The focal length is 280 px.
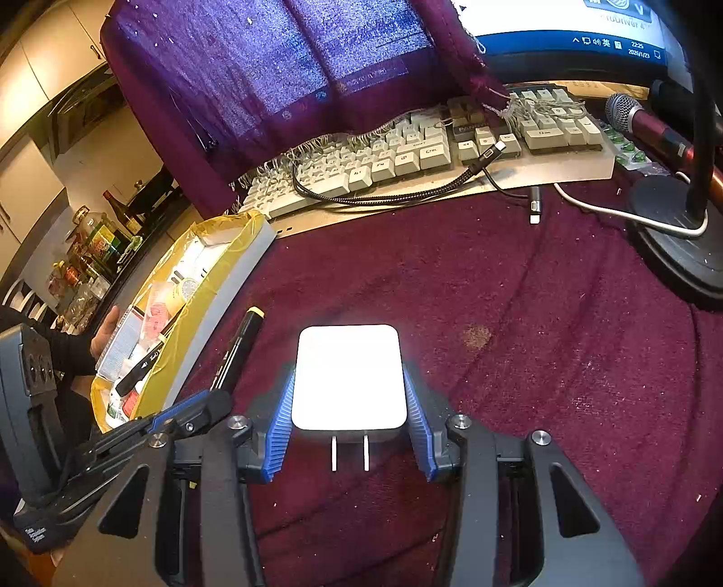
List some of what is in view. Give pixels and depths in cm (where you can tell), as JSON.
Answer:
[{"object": "draped purple cloth", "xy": [293, 72], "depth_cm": 22.4}, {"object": "beige keyboard", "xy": [407, 153], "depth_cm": 21.8}, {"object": "white plug-in charger", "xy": [348, 376], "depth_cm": 11.1}, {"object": "round stand", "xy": [678, 235]}, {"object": "braided cable", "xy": [407, 197]}]

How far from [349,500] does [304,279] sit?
0.163 m

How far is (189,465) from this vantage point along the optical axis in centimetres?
6.3

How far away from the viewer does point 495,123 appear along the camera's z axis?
176mm

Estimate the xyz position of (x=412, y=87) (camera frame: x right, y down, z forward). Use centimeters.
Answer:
(6.2, -20.5, 21.0)

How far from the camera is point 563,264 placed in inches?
4.54

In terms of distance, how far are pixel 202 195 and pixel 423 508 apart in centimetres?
41.7

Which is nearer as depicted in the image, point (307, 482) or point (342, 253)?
point (307, 482)

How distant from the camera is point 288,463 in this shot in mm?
126

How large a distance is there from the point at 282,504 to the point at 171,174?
0.421m

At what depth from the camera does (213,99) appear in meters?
0.263

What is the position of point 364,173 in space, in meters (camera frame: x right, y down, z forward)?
(0.015, -0.112, 0.235)

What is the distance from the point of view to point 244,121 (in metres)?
0.288

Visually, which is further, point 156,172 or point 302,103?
point 156,172

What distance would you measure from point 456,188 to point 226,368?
0.710ft

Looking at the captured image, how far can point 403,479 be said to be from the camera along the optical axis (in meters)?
0.096

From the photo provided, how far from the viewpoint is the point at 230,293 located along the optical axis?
0.818 ft

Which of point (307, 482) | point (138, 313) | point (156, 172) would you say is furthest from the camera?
point (156, 172)
